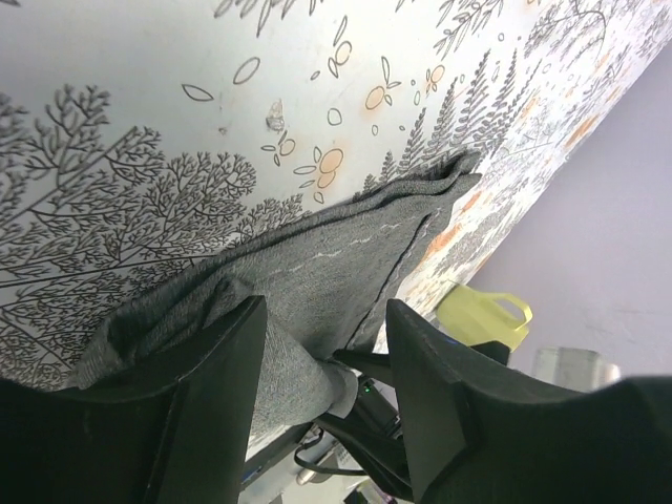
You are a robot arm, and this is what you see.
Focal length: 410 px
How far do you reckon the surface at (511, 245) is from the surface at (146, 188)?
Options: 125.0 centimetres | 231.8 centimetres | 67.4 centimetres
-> 67.4 centimetres
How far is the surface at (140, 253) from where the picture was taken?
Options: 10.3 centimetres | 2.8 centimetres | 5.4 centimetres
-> 10.3 centimetres
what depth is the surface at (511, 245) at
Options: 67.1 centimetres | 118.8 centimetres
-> 67.1 centimetres
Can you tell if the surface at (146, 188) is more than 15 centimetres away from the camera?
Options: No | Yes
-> No
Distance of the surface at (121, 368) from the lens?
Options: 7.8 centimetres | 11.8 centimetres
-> 11.8 centimetres
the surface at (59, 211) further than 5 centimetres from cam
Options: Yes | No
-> Yes
